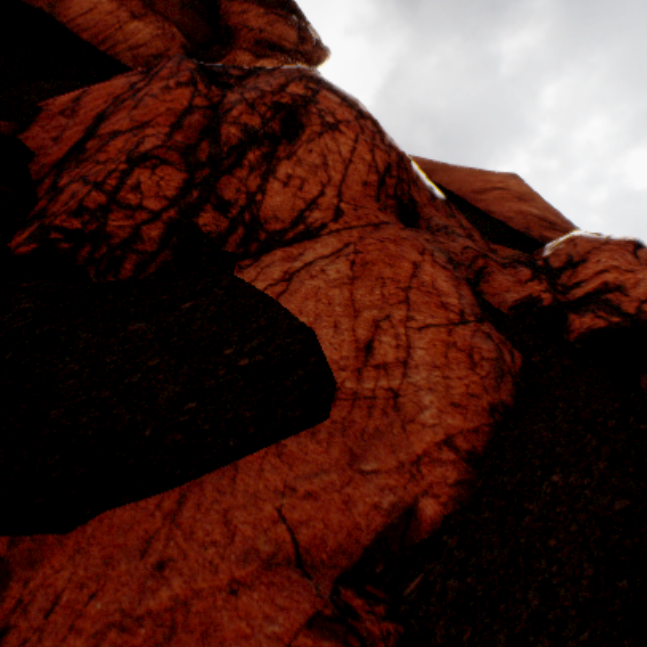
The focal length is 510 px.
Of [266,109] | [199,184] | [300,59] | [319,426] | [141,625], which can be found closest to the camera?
[141,625]

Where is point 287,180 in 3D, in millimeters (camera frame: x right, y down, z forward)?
(-464, -1796, 6245)

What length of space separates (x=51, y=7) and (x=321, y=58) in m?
10.9

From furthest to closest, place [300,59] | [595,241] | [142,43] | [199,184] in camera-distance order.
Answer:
1. [300,59]
2. [142,43]
3. [595,241]
4. [199,184]

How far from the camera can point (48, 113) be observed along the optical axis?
294 inches

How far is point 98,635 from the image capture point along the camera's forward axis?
2773 mm

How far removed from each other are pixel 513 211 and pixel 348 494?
25.3ft

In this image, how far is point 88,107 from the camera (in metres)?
7.19

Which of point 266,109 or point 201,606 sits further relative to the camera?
point 266,109

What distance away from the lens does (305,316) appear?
5.20 metres

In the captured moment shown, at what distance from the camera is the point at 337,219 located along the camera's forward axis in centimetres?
617

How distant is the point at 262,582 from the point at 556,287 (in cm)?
508

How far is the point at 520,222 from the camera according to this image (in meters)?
9.79

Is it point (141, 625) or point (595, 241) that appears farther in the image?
point (595, 241)

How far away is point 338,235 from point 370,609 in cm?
388

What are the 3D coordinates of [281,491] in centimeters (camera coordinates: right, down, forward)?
(-31, 117, 365)

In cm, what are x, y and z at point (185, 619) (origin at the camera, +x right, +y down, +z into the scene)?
(-79, 165, 289)

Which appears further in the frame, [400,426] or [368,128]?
[368,128]

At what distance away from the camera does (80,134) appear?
6.58 m

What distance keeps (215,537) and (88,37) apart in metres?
20.4

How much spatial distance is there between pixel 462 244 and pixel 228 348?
375cm

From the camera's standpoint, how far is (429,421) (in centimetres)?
445

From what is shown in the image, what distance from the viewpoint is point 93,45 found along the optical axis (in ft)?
57.5
